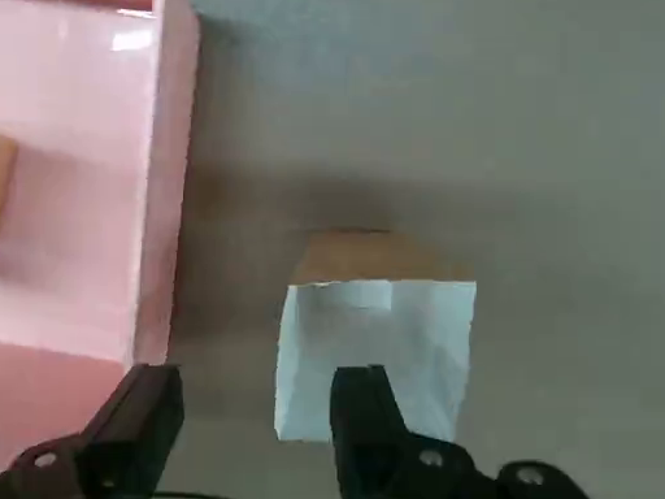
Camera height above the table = 12 inches
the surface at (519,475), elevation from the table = 8 inches
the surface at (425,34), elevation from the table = 0 inches
